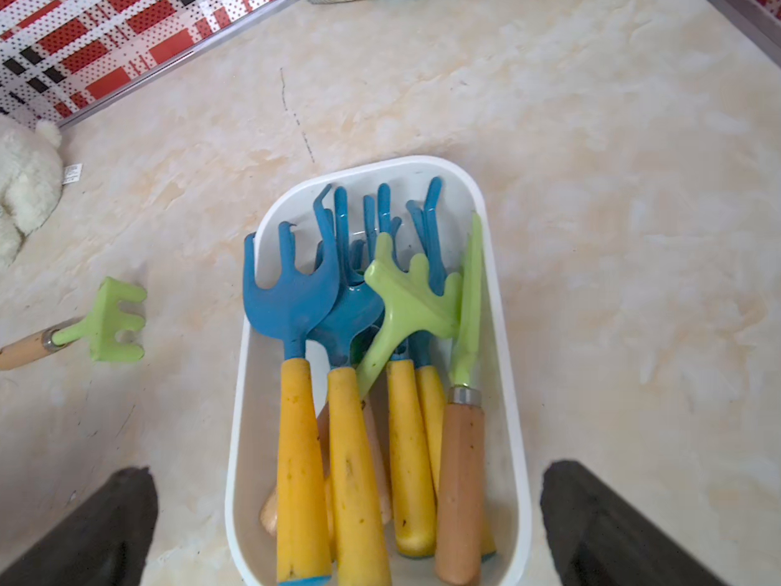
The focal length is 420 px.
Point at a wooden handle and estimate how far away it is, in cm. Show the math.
Location: (462, 456)
Opposite edges: (438, 494), (483, 496)
Size in pixels = √((483 − 438)² + (496 − 494)²) = 45 px
Real size ≈ 2.3 cm
Depth = focal length × real size / size in pixels = 420 × 2.3 / 45 = 21.5 cm
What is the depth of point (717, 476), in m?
0.22
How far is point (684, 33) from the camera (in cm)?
33.3
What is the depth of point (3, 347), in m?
0.42
